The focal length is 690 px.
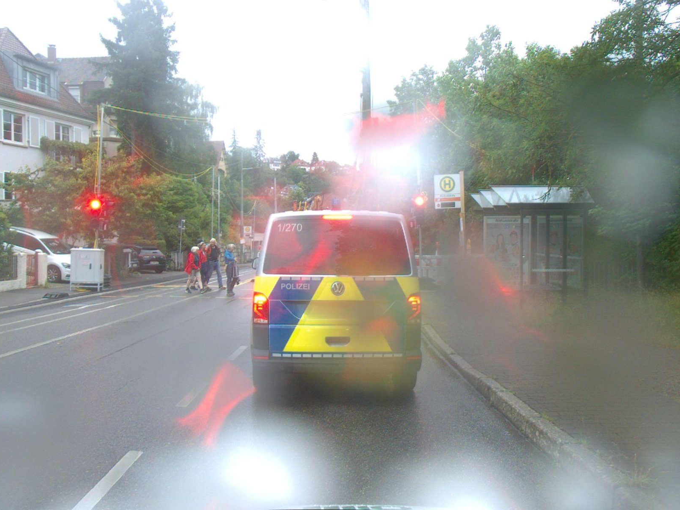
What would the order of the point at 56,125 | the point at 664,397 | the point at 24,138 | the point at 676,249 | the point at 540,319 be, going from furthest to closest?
the point at 56,125, the point at 24,138, the point at 676,249, the point at 540,319, the point at 664,397

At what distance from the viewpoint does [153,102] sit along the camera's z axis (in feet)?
146

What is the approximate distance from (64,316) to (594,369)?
1115 centimetres

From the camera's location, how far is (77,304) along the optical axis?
1813 centimetres

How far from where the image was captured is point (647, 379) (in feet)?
25.8

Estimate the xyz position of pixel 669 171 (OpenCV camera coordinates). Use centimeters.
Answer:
(894, -217, 1888)

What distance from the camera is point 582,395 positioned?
676cm

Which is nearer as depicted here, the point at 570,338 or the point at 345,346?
the point at 345,346

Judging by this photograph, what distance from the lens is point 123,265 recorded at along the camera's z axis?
30810mm

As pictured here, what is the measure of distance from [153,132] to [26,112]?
35.2ft

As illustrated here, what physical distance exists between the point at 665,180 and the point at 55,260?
2108 cm

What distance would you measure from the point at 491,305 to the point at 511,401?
34.4 feet

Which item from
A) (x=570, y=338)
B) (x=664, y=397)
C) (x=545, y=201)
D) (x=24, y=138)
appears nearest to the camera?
(x=664, y=397)

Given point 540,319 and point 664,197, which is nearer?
point 540,319

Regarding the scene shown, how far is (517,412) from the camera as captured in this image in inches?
251

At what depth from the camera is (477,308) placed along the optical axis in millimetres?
16179

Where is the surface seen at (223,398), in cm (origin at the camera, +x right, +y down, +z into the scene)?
(-118, 139, 694)

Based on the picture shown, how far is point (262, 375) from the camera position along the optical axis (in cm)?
698

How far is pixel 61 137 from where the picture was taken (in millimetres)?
38988

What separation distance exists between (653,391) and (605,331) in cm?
457

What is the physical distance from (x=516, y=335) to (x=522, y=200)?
4.16m

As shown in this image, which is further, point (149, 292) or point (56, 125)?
point (56, 125)

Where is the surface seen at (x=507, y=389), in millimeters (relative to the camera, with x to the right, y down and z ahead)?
(1709, 1307, 7048)
